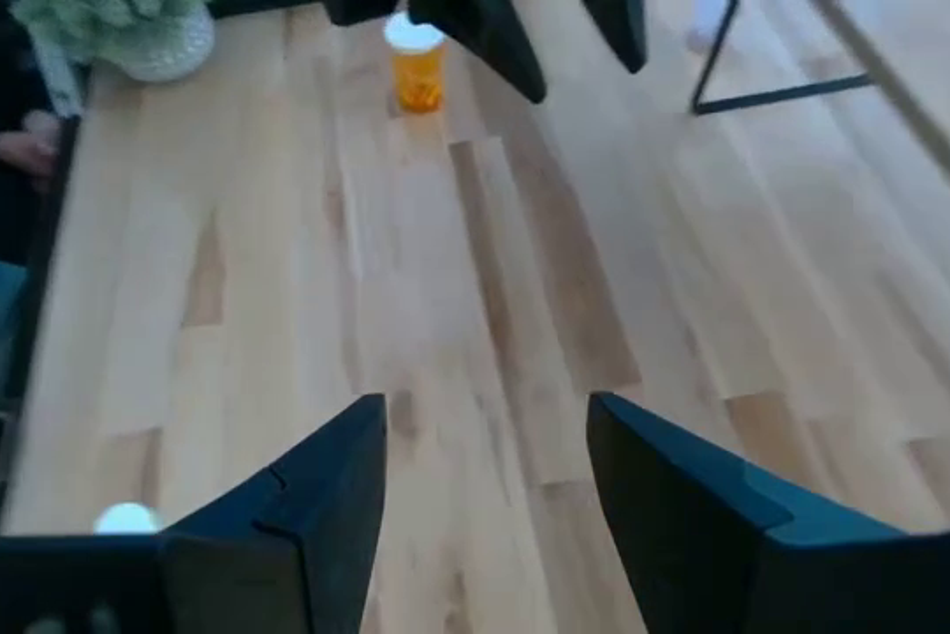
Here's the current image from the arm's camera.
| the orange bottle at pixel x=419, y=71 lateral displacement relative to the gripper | left 1.2 in |
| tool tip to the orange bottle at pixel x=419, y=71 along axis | 15.5 in |
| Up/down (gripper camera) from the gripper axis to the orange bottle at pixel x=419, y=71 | up |
